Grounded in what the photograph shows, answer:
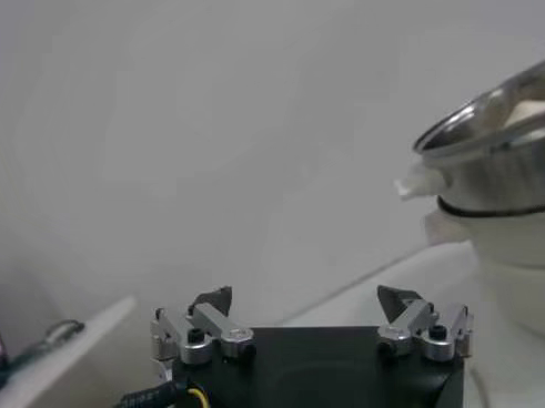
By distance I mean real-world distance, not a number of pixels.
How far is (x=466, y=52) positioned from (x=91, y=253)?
0.799 metres

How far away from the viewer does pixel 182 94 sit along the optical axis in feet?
2.217

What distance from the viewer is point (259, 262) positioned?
2.355 ft

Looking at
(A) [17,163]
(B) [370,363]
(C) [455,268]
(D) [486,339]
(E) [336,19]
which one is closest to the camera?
(B) [370,363]

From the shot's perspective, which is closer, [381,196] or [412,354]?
[412,354]

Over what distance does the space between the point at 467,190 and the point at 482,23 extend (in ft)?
1.453

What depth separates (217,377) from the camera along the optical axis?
14.2 centimetres

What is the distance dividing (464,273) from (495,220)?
0.859 feet

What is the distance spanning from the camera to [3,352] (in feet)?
2.159

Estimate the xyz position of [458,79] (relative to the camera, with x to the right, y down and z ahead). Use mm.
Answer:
(326, -218, 622)

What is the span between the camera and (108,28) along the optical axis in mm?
667

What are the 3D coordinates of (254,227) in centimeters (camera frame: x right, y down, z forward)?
(-3.4, 4.6, 70.6)

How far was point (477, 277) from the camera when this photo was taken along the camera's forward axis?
0.500 meters

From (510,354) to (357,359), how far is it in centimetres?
30.2

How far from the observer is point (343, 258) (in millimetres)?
701

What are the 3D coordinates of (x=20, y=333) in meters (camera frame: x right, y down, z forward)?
(-0.542, 0.278, 0.796)

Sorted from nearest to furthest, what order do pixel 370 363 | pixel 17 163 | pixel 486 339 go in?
pixel 370 363
pixel 486 339
pixel 17 163

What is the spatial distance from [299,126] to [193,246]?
0.309 meters

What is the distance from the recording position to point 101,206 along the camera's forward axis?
2.392ft

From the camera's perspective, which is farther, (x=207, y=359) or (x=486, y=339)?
(x=486, y=339)

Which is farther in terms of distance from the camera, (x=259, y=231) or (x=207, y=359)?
(x=259, y=231)

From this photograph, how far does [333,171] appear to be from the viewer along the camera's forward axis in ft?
2.210

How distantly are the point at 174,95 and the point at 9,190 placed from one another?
1.281 ft
